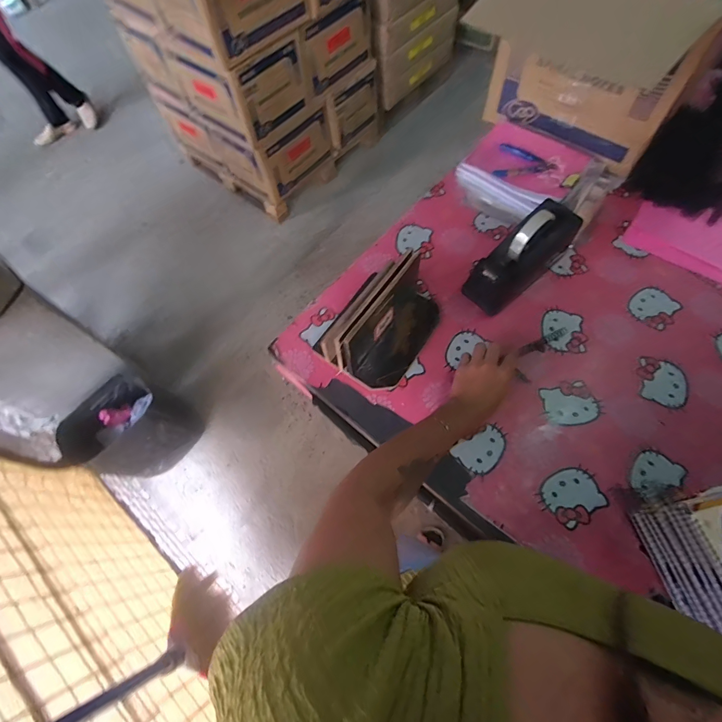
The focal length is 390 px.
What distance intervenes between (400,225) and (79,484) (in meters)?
1.150

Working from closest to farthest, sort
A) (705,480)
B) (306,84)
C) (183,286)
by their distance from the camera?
(705,480) < (306,84) < (183,286)

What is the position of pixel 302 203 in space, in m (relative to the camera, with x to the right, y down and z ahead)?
(-0.302, -0.812, 2.024)

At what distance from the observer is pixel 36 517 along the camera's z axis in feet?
2.841

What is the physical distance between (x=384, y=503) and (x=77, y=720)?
59.4 centimetres

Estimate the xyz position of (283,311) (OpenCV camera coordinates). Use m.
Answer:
(-0.347, -0.219, 1.750)

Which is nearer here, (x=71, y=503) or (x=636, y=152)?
(x=636, y=152)

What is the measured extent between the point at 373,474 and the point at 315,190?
196.0 cm

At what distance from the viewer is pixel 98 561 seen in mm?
917

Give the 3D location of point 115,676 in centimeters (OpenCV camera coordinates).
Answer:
(-42.7, 54.9, 68.3)

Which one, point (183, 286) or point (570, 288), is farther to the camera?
point (183, 286)

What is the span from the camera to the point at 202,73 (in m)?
1.483

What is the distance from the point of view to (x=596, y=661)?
192 mm

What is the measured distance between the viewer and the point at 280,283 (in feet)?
5.992

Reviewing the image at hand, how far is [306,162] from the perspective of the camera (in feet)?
6.209

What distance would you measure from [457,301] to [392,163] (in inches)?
73.91

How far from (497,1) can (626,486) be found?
87.8 cm

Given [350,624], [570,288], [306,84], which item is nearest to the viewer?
[350,624]

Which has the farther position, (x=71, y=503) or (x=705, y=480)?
(x=71, y=503)

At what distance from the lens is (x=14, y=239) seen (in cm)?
204.5

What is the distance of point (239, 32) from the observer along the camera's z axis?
4.340 ft

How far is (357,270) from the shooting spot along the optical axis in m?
0.748

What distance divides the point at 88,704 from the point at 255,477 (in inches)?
35.75
